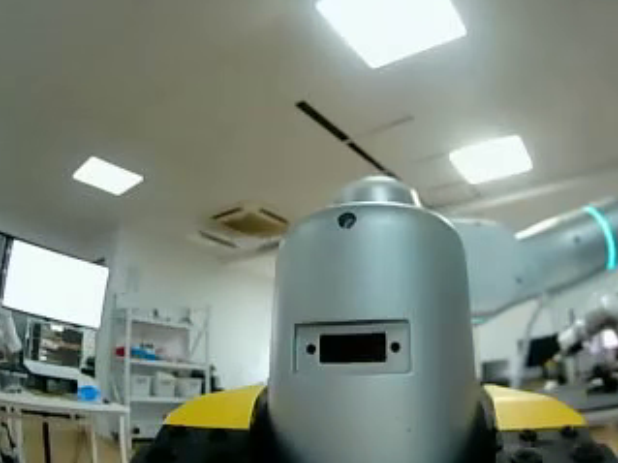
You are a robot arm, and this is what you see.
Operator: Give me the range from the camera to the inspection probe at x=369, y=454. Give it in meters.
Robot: 0.07
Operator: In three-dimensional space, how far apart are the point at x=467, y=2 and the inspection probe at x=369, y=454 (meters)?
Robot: 2.23
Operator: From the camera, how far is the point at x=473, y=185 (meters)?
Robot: 3.70
